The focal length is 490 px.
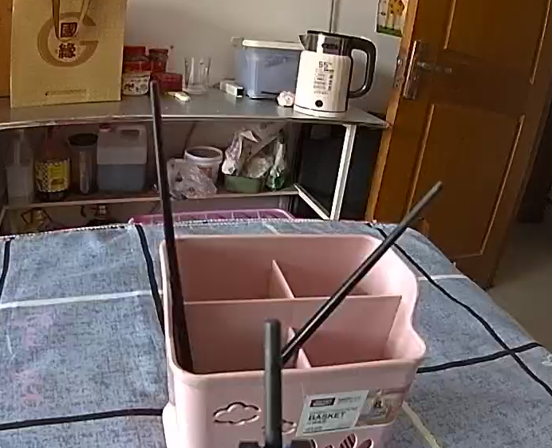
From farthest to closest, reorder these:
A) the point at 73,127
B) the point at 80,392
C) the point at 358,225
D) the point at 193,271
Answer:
the point at 73,127
the point at 358,225
the point at 80,392
the point at 193,271

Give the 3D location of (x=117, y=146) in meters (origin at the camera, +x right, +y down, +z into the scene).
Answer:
(-0.484, -0.255, 1.463)

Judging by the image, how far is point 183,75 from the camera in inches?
59.43

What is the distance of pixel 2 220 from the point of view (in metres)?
1.32

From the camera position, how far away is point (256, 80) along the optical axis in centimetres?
146.9

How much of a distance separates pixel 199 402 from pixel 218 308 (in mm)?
55

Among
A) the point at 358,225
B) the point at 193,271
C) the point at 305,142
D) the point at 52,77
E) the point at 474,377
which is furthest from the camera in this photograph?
the point at 305,142

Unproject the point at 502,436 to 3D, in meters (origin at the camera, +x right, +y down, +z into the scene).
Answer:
(0.189, 0.166, 0.345)

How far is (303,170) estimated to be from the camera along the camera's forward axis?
1.72 meters

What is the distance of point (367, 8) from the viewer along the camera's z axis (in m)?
1.70

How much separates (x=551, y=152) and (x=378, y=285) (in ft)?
10.58

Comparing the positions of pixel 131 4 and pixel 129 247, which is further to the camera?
pixel 131 4

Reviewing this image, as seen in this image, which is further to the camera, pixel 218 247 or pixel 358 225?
pixel 358 225

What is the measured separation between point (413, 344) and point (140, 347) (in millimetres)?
226

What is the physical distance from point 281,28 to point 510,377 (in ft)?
4.85

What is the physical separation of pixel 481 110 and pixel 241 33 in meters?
0.84

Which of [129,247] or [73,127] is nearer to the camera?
[129,247]

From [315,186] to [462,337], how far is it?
3.963 feet

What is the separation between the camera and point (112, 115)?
44.04 inches

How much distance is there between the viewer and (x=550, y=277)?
93.21 inches

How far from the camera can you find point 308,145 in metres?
1.72

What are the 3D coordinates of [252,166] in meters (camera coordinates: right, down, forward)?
(-0.078, -0.195, 1.642)

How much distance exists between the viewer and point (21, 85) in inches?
45.57
